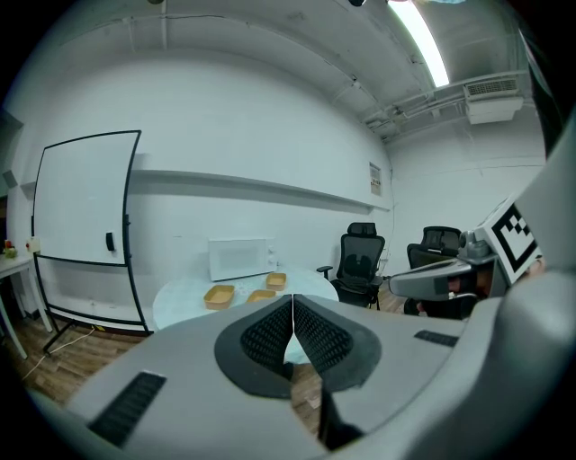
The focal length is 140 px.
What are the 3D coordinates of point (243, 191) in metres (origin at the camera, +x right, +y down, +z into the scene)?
(-0.424, -0.345, 1.193)

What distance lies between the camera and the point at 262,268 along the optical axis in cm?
90.8

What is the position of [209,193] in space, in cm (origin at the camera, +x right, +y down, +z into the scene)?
(-68.8, -30.5, 104.7)

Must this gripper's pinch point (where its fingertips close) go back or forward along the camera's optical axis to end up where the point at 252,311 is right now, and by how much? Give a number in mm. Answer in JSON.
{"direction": "back", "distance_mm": 34}

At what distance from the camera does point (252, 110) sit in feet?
3.383

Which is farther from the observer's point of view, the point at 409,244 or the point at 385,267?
the point at 385,267

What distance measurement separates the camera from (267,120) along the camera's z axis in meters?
1.114

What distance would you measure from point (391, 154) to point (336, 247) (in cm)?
251.1

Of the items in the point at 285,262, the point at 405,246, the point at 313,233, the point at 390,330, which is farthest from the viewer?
the point at 405,246

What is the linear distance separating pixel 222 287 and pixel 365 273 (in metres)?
1.383

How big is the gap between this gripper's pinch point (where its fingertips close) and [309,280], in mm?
799

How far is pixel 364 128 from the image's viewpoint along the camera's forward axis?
77.77 inches

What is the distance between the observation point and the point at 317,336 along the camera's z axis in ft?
0.233

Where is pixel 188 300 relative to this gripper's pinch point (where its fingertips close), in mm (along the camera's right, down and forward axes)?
(-481, 283, 397)

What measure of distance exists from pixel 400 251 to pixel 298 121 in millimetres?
2782

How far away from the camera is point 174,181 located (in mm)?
894

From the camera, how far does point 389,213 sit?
7.945 ft

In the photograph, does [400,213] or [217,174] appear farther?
[400,213]

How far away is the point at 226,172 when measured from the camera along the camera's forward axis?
971 millimetres

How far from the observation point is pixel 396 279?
0.471 feet

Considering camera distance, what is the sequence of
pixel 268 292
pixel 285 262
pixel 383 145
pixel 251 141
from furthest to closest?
pixel 383 145 → pixel 285 262 → pixel 251 141 → pixel 268 292

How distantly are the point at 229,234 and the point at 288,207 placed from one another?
0.656 m

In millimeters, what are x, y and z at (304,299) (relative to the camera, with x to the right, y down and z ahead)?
(12, 55, 98)

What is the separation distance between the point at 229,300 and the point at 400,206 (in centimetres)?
309.7

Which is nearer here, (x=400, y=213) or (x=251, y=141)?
(x=251, y=141)

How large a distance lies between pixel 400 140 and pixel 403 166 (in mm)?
615

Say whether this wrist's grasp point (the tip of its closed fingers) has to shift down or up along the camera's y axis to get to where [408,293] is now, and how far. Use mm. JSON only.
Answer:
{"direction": "down", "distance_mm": 26}
